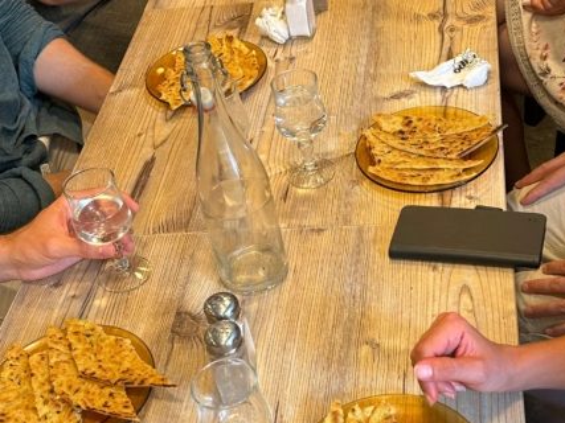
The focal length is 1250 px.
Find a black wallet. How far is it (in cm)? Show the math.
Position in the image: (469, 235)
Opposite edges: (393, 233), (543, 239)
Apparent span = √((543 − 393)² + (239 − 233)²) = 150 px
Physical span ≈ 15.0 cm
Depth = focal length × physical span / apparent span = 1250 × 15.0 / 150 = 125.0 cm
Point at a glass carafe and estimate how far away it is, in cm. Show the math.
Position in the image: (232, 185)
Opposite edges: (195, 42), (258, 288)
Apparent span = √((258 − 195)² + (288 − 42)²) = 254 px
Physical span ≈ 26.1 cm
Depth = focal length × physical span / apparent span = 1250 × 26.1 / 254 = 128.4 cm
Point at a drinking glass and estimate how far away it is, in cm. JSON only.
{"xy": [237, 418], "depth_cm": 110.0}
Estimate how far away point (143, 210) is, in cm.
138.8
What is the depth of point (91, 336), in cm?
122.0
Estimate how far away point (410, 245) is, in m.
1.26
